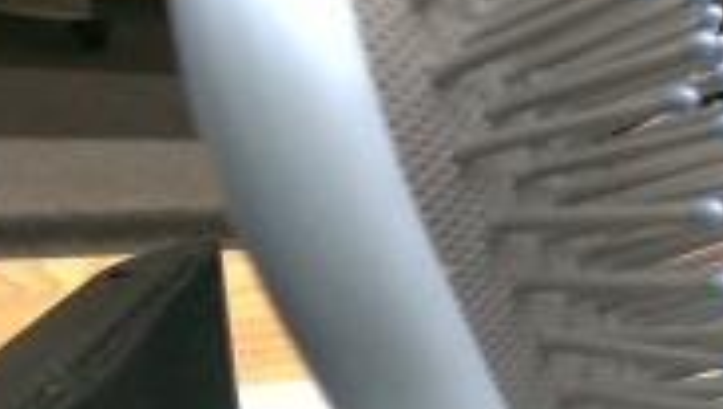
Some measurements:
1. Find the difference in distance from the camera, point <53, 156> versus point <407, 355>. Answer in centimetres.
Something like 138.9cm.
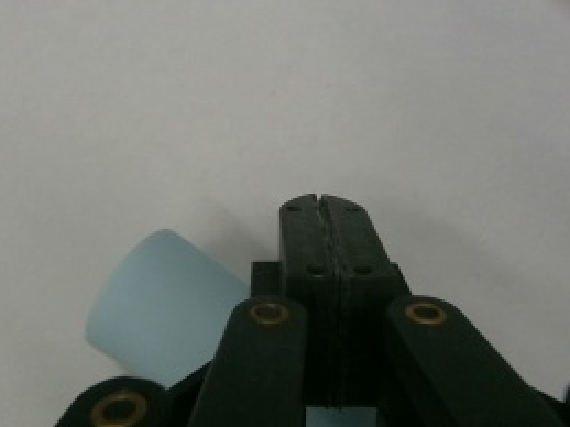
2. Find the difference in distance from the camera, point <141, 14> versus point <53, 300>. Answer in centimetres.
Something like 2.5cm.
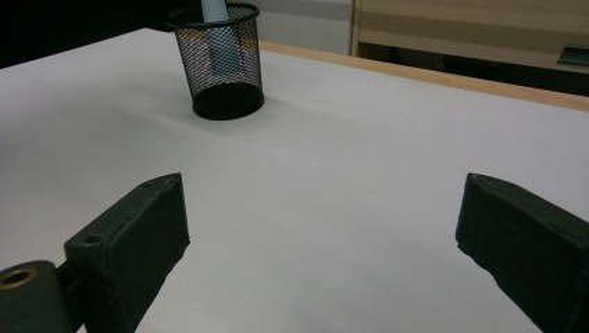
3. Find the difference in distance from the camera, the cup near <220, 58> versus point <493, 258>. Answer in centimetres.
Something like 20.7cm.
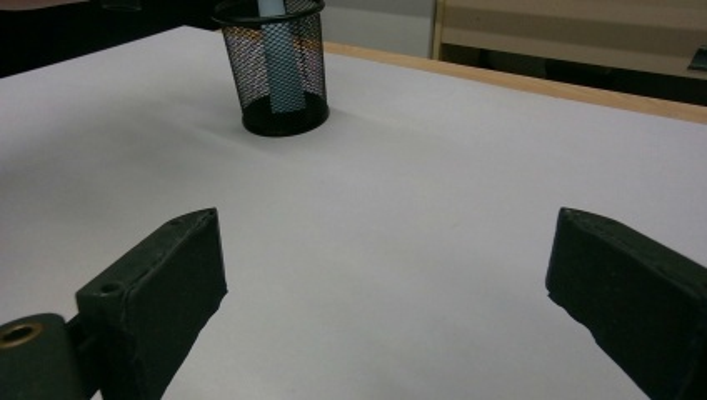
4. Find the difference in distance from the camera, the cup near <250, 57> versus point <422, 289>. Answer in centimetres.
Something like 8.9cm.
